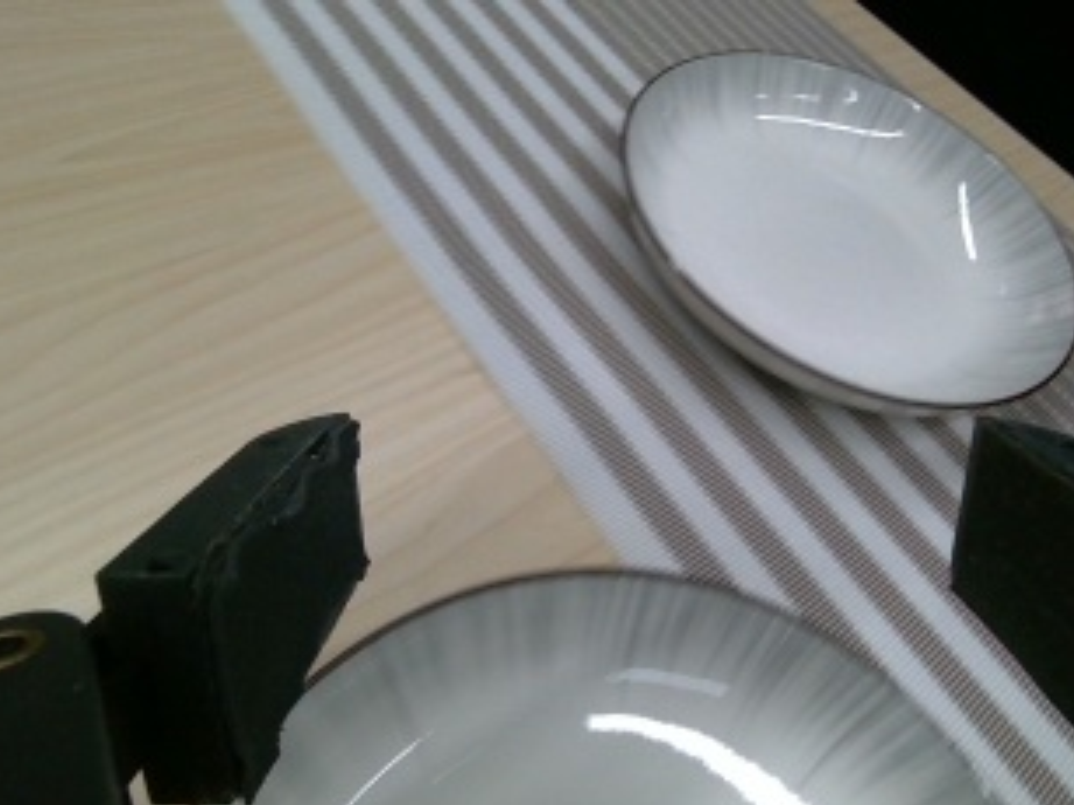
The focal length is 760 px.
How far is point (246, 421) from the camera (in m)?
0.21
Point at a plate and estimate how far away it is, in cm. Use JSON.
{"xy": [851, 239], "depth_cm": 32.3}
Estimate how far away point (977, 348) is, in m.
0.29
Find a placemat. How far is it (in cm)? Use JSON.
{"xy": [757, 491], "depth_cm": 24.1}
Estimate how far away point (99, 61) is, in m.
0.27
